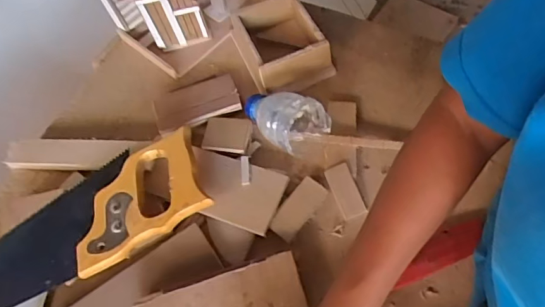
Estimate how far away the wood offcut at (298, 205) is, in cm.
47.4
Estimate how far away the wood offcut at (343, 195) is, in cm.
48.4
